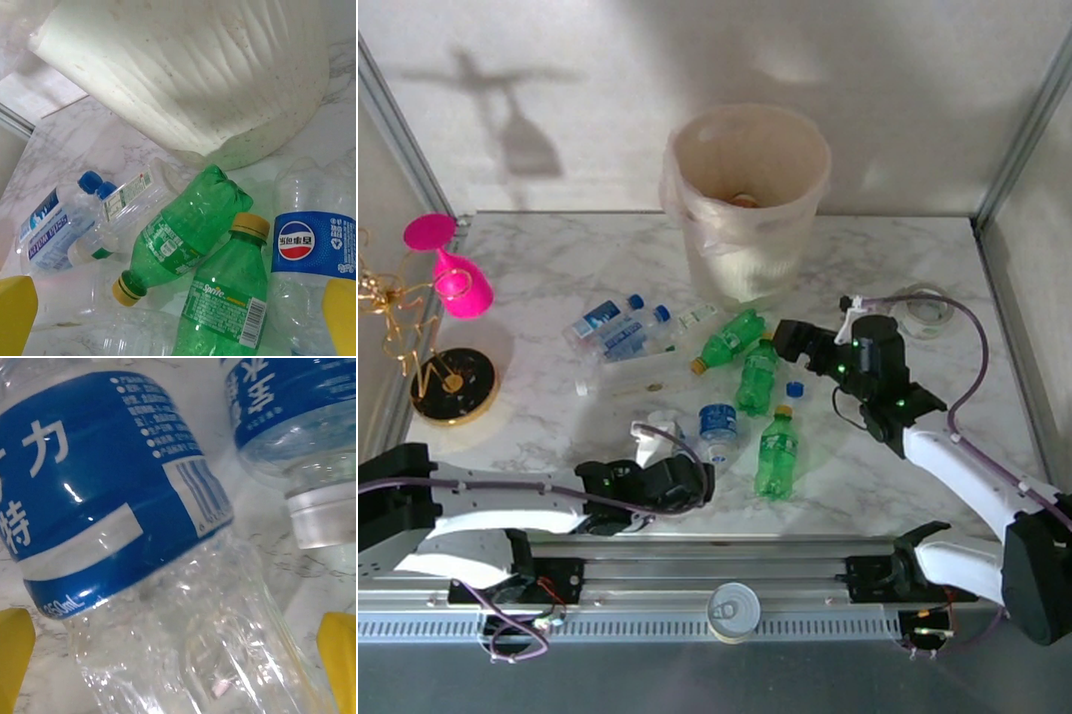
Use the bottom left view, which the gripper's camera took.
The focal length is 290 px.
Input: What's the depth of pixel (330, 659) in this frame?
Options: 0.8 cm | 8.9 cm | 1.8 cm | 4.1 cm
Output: 8.9 cm
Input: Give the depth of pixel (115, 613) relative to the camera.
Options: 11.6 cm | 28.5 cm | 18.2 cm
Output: 11.6 cm
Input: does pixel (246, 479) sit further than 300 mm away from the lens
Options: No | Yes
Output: No
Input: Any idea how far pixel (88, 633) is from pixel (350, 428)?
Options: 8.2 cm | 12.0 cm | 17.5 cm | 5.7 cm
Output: 12.0 cm
